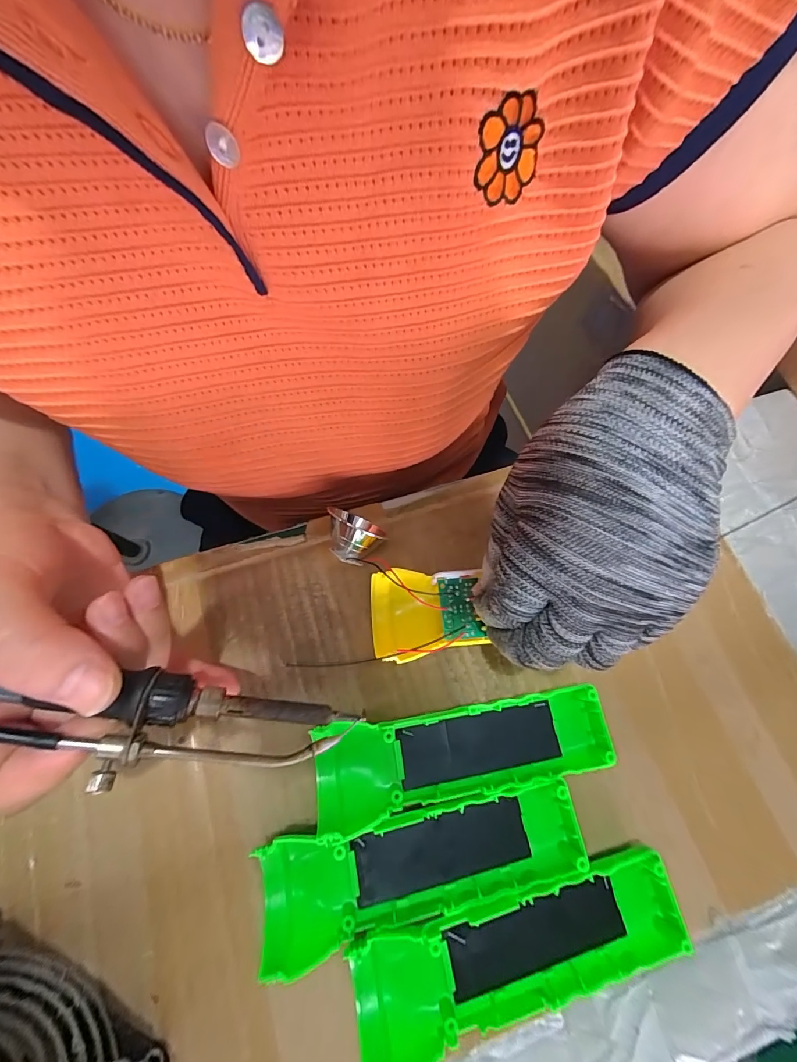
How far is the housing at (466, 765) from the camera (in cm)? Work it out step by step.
Edges: (315, 789), (604, 714)
Physical size ≈ 16.5 cm
Apparent size = √((604 - 315)² + (789 - 714)²) = 299 px
Focal length ≈ 390 px
Depth = focal length × physical size / apparent size = 390 × 16.5 / 299 = 21.5 cm
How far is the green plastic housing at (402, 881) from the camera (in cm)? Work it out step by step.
Edges: (263, 917), (576, 813)
Physical size ≈ 16.9 cm
Apparent size = √((576 - 263)² + (917 - 813)²) = 330 px
Depth = focal length × physical size / apparent size = 390 × 16.9 / 330 = 20.0 cm
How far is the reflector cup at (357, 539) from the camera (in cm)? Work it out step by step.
Edges: (331, 537), (385, 537)
Physical size ≈ 3.5 cm
Apparent size = 385 - 331 = 54 px
Depth = focal length × physical size / apparent size = 390 × 3.5 / 54 = 25.3 cm
